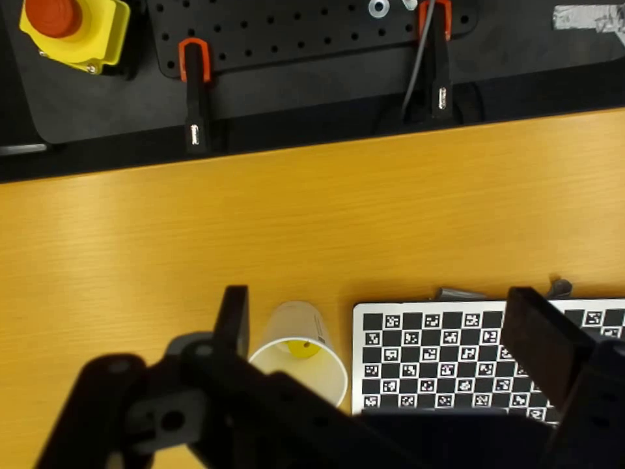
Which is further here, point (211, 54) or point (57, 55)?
point (211, 54)

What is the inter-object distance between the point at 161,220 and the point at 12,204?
153 millimetres

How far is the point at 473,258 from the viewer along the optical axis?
495 mm

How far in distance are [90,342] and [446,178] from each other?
0.417 metres

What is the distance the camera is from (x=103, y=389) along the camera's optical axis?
0.097m

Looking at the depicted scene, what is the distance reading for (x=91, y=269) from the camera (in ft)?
1.621

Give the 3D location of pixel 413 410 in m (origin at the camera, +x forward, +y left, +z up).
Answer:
(0.531, -0.110, -0.193)

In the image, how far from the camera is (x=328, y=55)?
457 millimetres

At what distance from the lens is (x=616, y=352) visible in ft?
0.385

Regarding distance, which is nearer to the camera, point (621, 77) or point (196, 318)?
point (196, 318)

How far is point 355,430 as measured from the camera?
8.1 cm

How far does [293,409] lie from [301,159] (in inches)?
15.48

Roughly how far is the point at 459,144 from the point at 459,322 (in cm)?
17.8

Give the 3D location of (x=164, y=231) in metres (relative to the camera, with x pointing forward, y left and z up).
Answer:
(0.484, 0.153, 0.003)

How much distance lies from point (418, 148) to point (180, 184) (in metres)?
0.236

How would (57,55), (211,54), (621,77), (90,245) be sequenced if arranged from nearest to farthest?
(57,55), (211,54), (90,245), (621,77)

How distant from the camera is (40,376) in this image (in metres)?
0.529

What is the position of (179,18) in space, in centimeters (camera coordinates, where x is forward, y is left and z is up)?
(44.1, 12.4, 20.1)

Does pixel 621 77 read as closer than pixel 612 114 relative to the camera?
No

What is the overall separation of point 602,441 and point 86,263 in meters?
0.501

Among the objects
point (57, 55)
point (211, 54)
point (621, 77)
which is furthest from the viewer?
point (621, 77)

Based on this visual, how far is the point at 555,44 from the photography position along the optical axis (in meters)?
0.462

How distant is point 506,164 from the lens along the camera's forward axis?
18.46 inches
